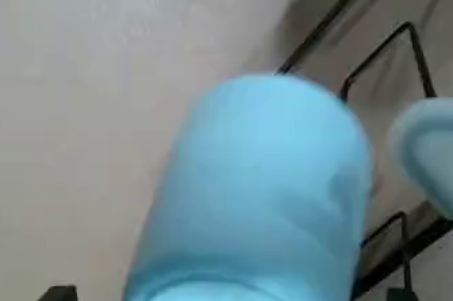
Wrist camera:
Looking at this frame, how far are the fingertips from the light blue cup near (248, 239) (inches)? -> 1.5
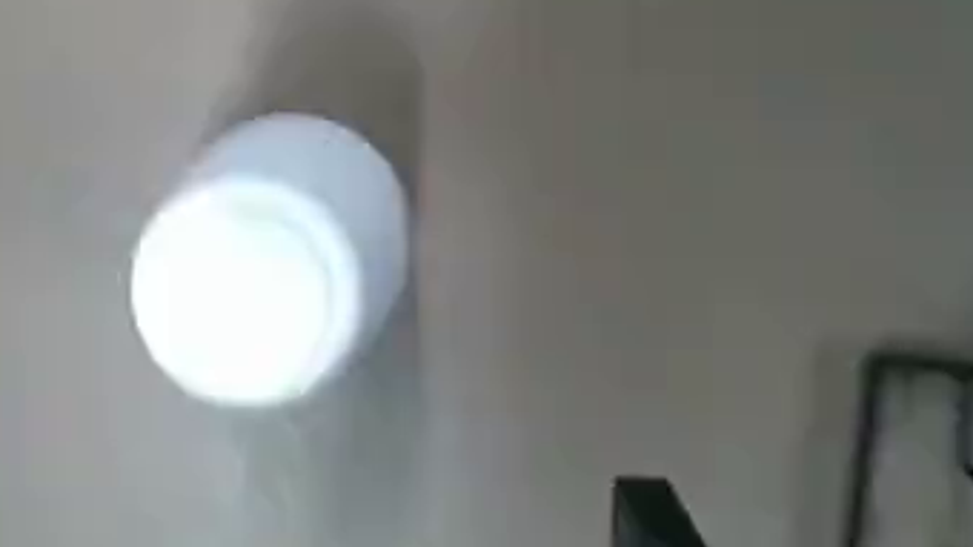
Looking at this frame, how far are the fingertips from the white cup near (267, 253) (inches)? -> 4.1
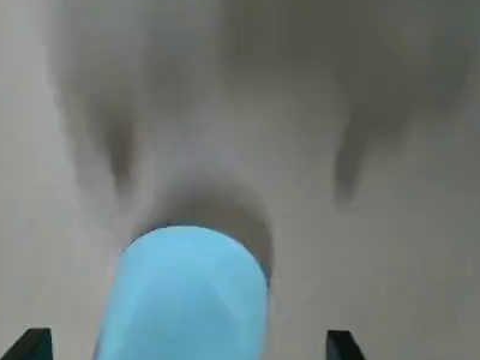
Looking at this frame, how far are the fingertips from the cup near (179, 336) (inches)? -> 0.2
